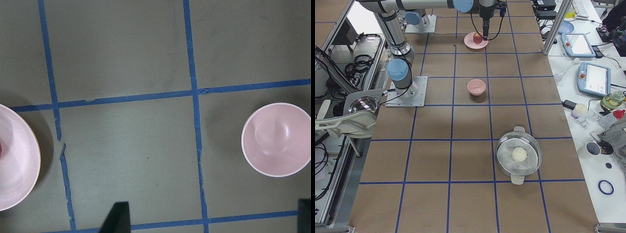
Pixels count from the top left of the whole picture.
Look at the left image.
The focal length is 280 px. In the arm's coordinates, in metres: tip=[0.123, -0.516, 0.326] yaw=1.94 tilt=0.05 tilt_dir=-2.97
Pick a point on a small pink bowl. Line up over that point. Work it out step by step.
Small pink bowl: pixel (278, 139)
Going straight down, the gripper lands at: (198, 129)
Offset right in the picture ~ 0.142 m
Offset up in the picture ~ -0.022 m
Picture right, in the arm's axes = (cos(yaw), sin(yaw)) = (cos(1.94), sin(1.94)) = (-0.361, 0.933)
Picture up, in the arm's axes = (-sin(yaw), cos(yaw)) = (-0.933, -0.361)
Move = offset right * picture right + offset up * picture up = 0.142 * (-0.361, 0.933) + (-0.022) * (-0.933, -0.361) = (-0.031, 0.140) m
Goal = tip + move = (0.123, -0.516) + (-0.031, 0.140) = (0.092, -0.376) m
Length of the move = sqrt((-0.031)**2 + 0.140**2) = 0.143 m
Lined up to begin with (within 0.02 m)? 0.143 >= 0.02, so no
